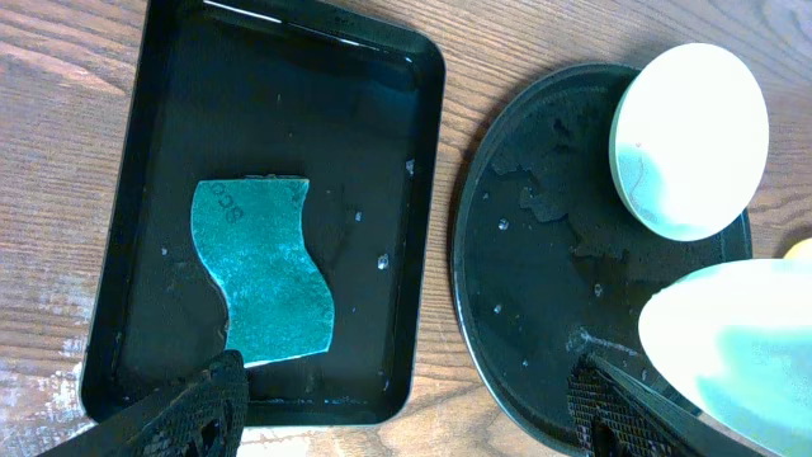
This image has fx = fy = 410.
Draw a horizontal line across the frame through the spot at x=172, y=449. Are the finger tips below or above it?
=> The finger tips appear above the spot at x=172, y=449 in the frame.
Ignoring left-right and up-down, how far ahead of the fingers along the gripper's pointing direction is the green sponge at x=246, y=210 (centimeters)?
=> Approx. 18.1 cm.
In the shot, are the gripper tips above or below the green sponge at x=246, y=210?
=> The gripper tips appear below the green sponge at x=246, y=210 in the shot.
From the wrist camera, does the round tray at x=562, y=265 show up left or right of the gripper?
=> Right for the round tray at x=562, y=265.
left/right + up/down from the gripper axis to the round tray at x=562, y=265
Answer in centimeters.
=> In the end effector's frame, pointing the fingers straight at the round tray at x=562, y=265 calls for a shift of 13.6 cm right and 11.9 cm down.
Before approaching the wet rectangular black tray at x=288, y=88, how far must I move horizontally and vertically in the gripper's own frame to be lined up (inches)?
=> To line the gripper up with the wet rectangular black tray at x=288, y=88 in its own frame, it should move 3.4 in left and 1.3 in up.
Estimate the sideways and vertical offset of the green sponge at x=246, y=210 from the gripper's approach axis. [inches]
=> The alignment correction needed for the green sponge at x=246, y=210 in gripper coordinates is 4.3 in left and 1.5 in down.
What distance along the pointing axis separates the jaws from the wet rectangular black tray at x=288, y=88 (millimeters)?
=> The wet rectangular black tray at x=288, y=88: 234 mm.
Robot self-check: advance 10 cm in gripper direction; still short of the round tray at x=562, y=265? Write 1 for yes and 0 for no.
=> 1
